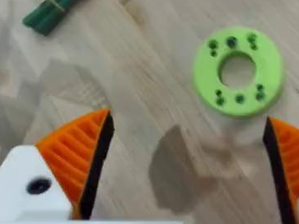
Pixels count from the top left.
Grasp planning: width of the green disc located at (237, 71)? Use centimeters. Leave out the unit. 8.9
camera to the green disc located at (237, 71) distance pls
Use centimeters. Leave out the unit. 31.8
